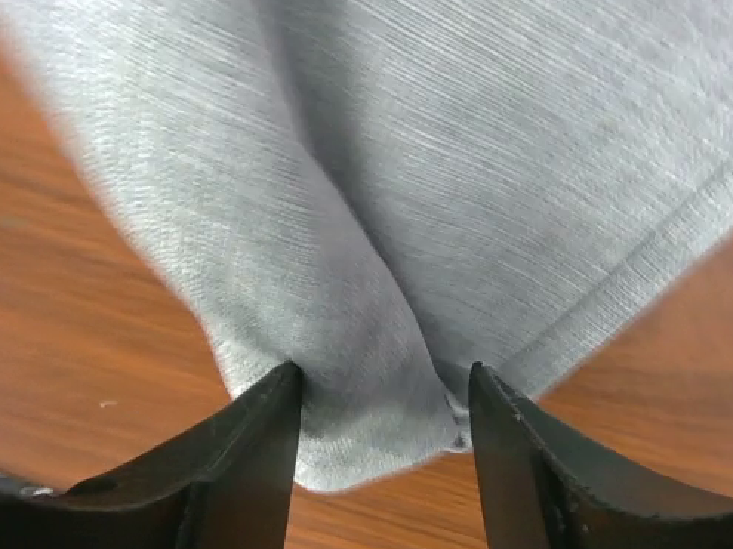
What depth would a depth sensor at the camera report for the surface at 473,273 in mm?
140
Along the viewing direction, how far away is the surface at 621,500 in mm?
62
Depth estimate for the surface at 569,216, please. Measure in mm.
127
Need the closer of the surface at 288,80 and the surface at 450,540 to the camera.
surface at 288,80
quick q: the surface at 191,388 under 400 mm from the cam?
yep
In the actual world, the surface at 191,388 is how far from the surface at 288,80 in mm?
108
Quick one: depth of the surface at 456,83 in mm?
117
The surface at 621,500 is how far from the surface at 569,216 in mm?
77
